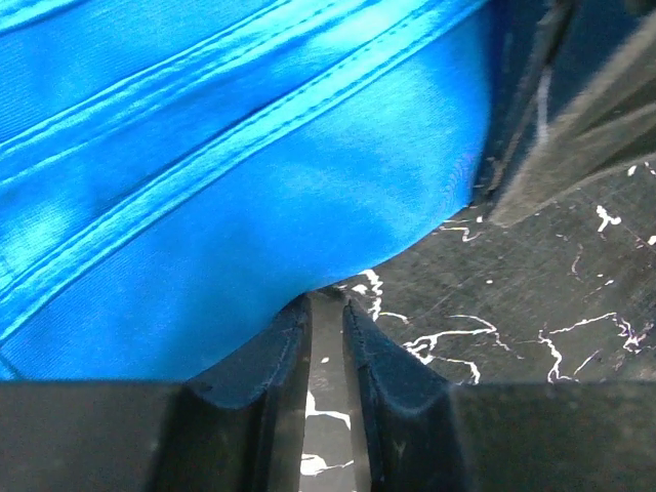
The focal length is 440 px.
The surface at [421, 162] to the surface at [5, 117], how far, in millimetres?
Around 103 mm, point to point.
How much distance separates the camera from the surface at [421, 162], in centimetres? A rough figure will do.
Estimated at 13 cm.
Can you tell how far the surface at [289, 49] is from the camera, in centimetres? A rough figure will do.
It's 11 cm away.
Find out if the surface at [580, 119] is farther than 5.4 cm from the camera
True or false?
True
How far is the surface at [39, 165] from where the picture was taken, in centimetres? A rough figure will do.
I'd estimate 10 cm.
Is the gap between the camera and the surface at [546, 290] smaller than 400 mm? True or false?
True
